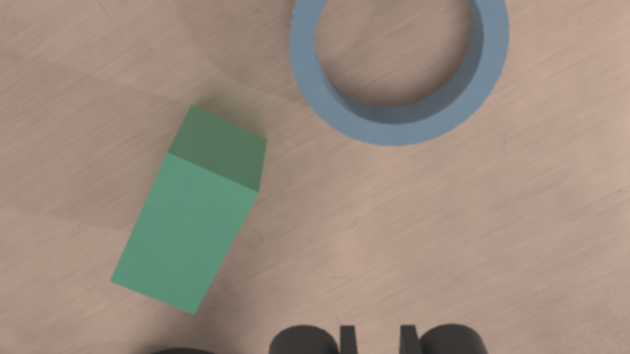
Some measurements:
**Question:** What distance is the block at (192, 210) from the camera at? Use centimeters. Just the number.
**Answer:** 28.7

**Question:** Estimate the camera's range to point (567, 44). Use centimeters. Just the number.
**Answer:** 31.5

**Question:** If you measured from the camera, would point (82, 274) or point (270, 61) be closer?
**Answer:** point (270, 61)

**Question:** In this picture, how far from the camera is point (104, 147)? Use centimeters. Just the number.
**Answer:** 33.8

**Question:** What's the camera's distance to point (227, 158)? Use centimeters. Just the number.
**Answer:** 29.6

